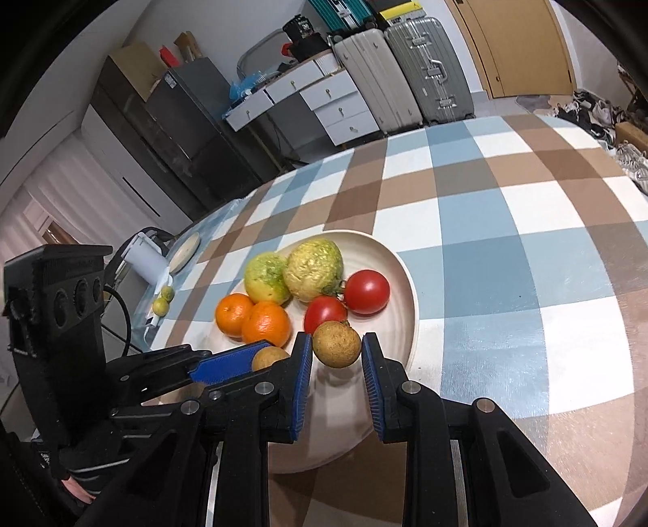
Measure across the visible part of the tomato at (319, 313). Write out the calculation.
Physical size ≈ 3.0 cm
Edges: (303, 320), (342, 304)
Apparent size = √((342 − 303)² + (320 − 304)²) = 42 px
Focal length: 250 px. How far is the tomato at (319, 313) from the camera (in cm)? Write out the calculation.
Depth = focal length × physical size / apparent size = 250 × 3.0 / 42 = 17.9 cm
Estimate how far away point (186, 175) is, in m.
2.19
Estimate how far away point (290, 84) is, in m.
1.27
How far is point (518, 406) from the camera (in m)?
0.10
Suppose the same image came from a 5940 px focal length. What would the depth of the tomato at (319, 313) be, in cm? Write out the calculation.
Depth = focal length × physical size / apparent size = 5940 × 3.0 / 42 = 424.3 cm
